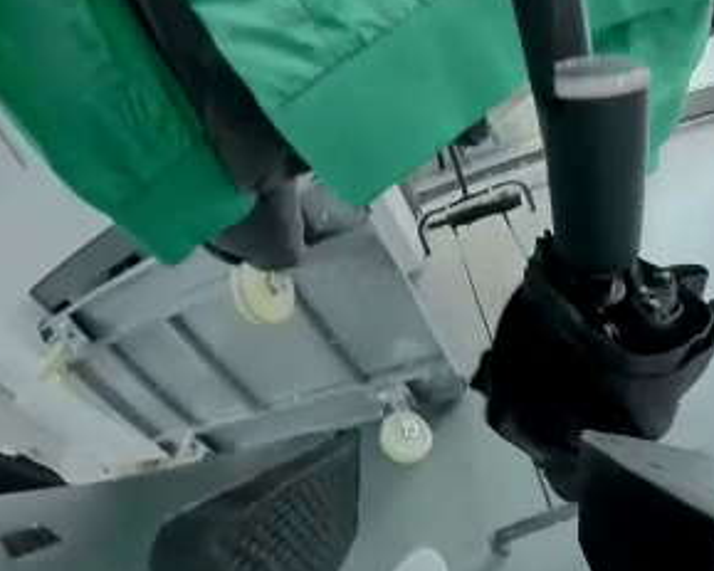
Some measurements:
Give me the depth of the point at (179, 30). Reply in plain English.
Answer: The estimated depth of the point at (179, 30) from the camera is 19.7 centimeters.
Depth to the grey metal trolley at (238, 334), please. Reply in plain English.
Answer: The estimated depth of the grey metal trolley at (238, 334) from the camera is 83.2 centimeters.
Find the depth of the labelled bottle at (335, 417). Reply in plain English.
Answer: I can't spot any labelled bottle.
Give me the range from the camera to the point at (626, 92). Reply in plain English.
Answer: The estimated depth of the point at (626, 92) from the camera is 7.5 centimeters.
